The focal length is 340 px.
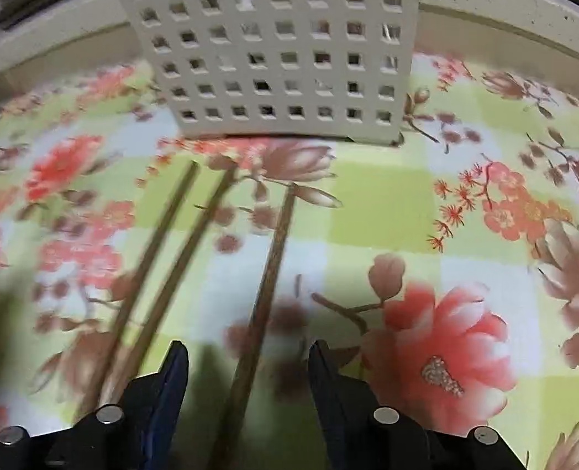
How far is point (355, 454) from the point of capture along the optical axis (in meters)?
0.07

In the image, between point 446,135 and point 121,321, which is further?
point 446,135

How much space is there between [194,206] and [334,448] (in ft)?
0.48

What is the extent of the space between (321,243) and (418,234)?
50 millimetres

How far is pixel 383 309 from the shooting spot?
0.477ft

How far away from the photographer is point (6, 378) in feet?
0.43

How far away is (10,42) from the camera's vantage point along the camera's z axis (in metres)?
0.25

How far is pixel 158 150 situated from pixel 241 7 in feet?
0.39

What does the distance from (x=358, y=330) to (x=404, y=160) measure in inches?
4.30

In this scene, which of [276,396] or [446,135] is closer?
[276,396]

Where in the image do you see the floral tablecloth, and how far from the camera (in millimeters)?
[496, 235], 162 millimeters

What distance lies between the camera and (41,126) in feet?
0.90

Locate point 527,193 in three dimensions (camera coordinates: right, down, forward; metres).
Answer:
(0.152, -0.030, 0.177)

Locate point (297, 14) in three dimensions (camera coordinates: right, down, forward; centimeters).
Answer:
(0.7, -10.4, 13.6)

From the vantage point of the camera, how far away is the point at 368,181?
187 mm

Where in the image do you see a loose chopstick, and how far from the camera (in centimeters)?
(248, 362), 13.6 centimeters

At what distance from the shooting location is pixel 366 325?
142mm

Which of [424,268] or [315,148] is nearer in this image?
[424,268]

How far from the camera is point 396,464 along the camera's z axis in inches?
2.34
